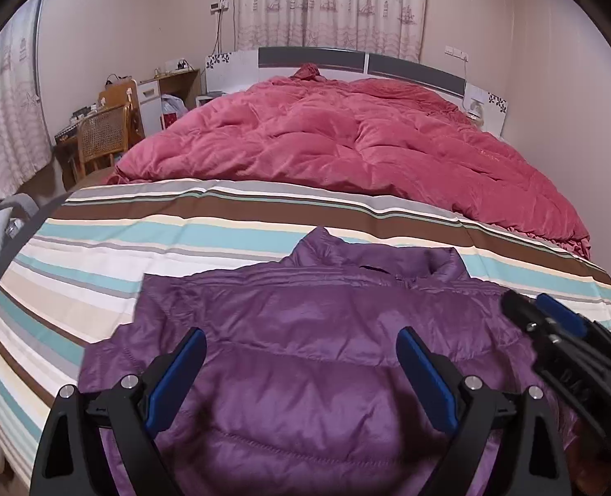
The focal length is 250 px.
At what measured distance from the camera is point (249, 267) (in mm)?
219

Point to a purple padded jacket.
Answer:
[341,291]

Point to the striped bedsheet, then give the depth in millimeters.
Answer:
[156, 238], 304 millimeters

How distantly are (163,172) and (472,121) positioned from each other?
2.333m

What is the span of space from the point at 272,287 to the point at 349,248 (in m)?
0.113

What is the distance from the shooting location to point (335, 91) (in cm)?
134.6

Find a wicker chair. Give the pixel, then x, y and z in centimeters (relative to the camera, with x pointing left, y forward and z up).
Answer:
(102, 135), at (107.5, 93.1, 62.6)

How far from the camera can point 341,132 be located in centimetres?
68.7

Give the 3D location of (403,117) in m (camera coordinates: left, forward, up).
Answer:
(-0.387, 0.855, 0.518)

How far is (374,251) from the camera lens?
277 millimetres

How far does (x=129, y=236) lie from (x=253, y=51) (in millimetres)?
2223

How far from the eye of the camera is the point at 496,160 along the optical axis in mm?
725

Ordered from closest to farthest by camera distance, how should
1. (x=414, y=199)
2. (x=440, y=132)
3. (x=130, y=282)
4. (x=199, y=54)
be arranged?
(x=130, y=282) < (x=414, y=199) < (x=440, y=132) < (x=199, y=54)

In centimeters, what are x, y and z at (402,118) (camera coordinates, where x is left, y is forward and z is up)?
(-37.9, 84.5, 50.8)

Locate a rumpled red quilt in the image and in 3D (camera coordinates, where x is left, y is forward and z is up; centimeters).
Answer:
[341,143], at (-10.3, 68.0, 30.0)

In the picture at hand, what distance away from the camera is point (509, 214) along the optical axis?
524mm

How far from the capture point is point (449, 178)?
0.530 m

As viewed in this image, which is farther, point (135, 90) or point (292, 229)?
point (135, 90)

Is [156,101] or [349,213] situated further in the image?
[156,101]

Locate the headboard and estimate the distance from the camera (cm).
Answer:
(341, 56), 167.0 cm

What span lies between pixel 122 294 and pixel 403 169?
0.574 m

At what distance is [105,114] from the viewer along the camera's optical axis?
2.895 feet
